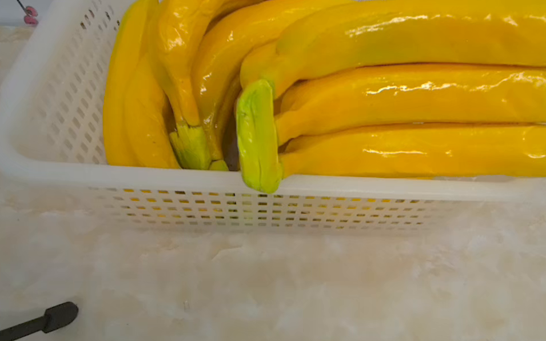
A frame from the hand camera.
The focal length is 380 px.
(1) What is the distance between the camera and the basket at (x=58, y=85), in millimeters? Return JSON.
Solution: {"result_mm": 290}
(2) What is the distance between the camera and pixel (x=359, y=121), in millimeters? Return JSON.
Solution: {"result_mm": 239}
(3) What is the distance between the camera and pixel (x=223, y=125), in millimeters? Return JSON.
Solution: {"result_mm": 308}
(4) What is the distance between the camera and pixel (x=437, y=175), in millimeters? Return JSON.
Solution: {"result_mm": 242}
(5) What is the distance between the camera and pixel (x=450, y=316), in millimeters? Return JSON.
Solution: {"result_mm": 279}
(6) What is the distance between the camera and pixel (x=533, y=81), in millimeters? Return JSON.
Solution: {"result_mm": 211}
(7) Guess how far pixel (x=344, y=284) is from the lens. Answer in millimeters. Return JSON.
Solution: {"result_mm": 295}
